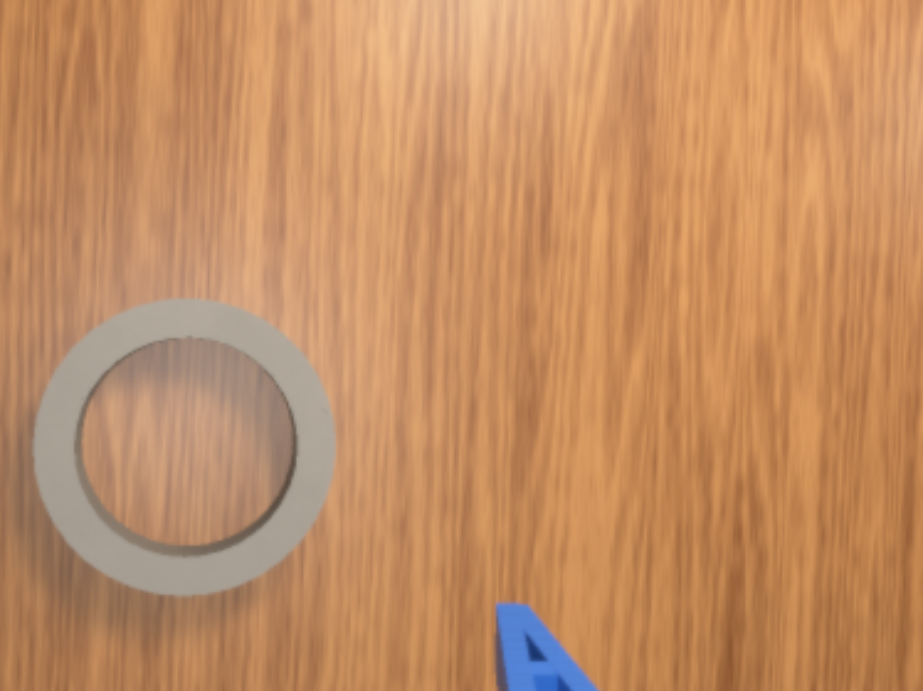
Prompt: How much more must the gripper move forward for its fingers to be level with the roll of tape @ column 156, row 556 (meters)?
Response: approximately 0.235 meters

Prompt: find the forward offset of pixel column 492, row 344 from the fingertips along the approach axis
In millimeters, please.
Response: approximately 300 millimeters

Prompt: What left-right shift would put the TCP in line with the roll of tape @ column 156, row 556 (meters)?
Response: 0.056 meters to the left

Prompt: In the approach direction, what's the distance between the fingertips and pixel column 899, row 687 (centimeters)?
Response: approximately 28.3 centimeters

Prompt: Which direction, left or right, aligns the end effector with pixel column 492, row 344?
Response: right

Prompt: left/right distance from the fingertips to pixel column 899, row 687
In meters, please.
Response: 0.228 meters to the right

